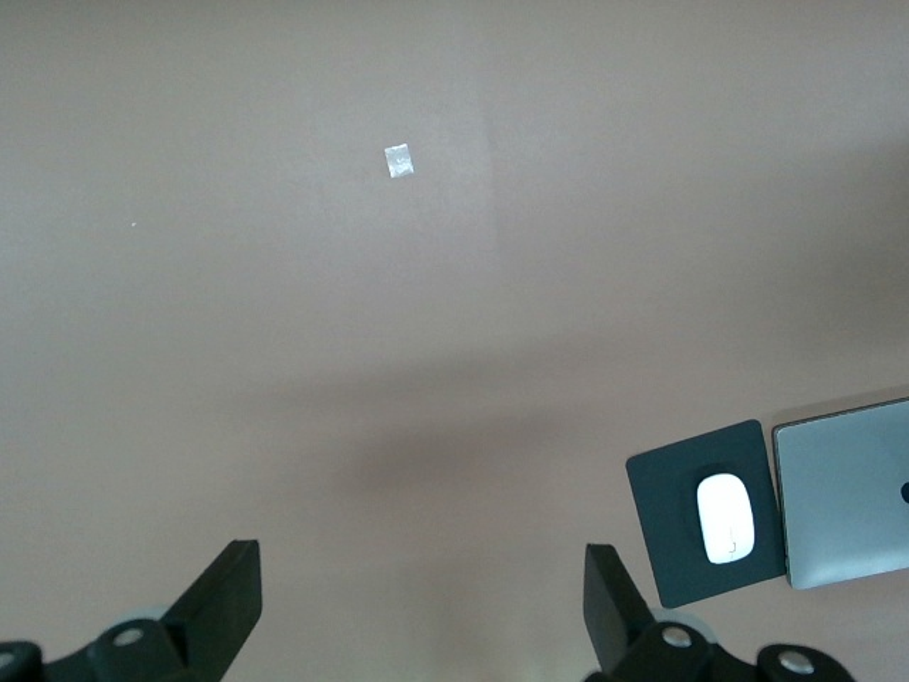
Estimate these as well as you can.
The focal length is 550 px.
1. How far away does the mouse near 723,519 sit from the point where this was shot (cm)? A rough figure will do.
63
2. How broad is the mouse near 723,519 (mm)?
59
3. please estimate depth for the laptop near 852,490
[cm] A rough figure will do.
64
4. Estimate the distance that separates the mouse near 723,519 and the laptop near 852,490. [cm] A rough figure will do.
16
